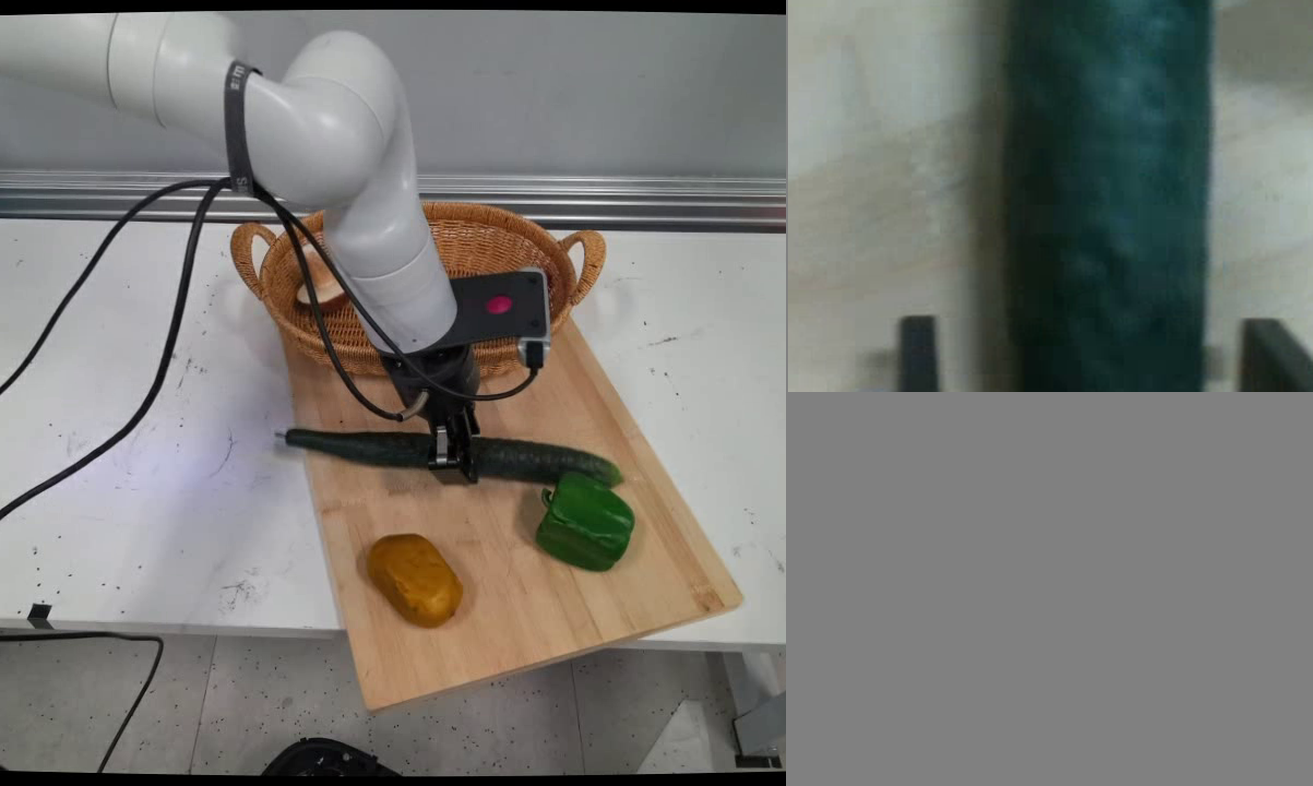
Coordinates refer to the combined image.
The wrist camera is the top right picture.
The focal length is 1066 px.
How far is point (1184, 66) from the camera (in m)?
0.181
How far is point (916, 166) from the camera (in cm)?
22.1
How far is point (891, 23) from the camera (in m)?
0.221
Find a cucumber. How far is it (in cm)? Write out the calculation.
Position in the image: (1115, 106)
Endpoints: (1005, 135), (1210, 144)
Apparent size = sqrt((1210 - 1005)^2 + (144 - 135)^2) = 205 px
Physical size ≈ 3.6 cm
Depth = focal length * physical size / apparent size = 1066 * 3.6 / 205 = 18.7 cm
